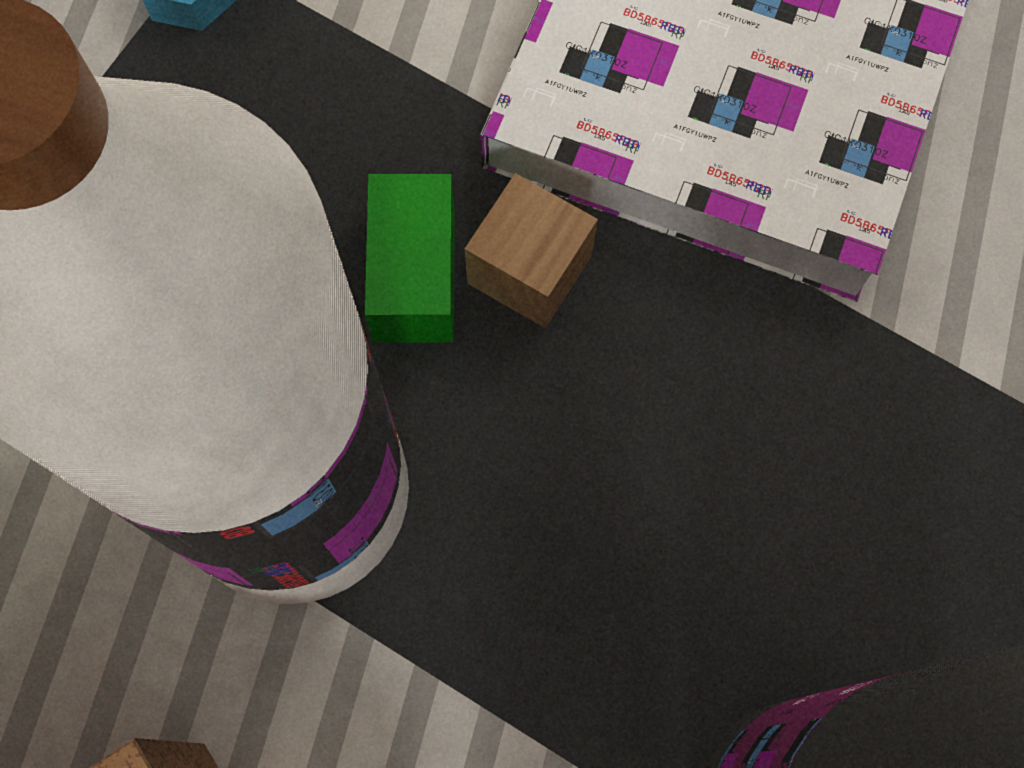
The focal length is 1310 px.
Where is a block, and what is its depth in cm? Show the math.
Location: (530, 250)
Opposite edges: (499, 301), (559, 198)
Size in pixels = sqrt((559 - 499)^2 + (301 - 198)^2) = 119 px
True size ≈ 4.9 cm
Depth = focal length * true size / size in pixels = 1310 * 4.9 / 119 = 53.9 cm
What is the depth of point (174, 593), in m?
0.491
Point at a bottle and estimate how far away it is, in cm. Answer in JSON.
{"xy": [185, 326], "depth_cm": 24.9}
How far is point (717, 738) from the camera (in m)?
0.477
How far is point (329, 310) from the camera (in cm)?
28.3
